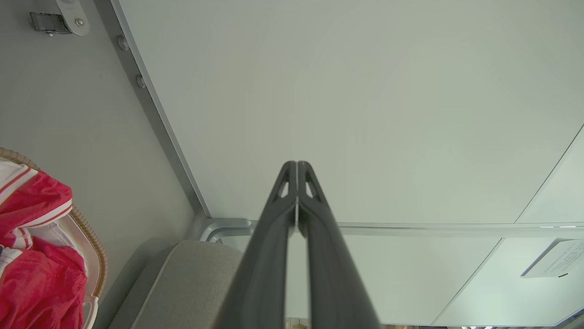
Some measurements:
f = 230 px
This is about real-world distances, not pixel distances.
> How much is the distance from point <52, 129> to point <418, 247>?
113.8 centimetres
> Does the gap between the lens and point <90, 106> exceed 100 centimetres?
nope
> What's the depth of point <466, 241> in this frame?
84.5 centimetres
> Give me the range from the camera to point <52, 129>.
41.6 centimetres
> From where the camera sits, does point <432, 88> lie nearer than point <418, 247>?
yep
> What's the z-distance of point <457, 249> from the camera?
88.0 centimetres
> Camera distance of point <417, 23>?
44.2 centimetres
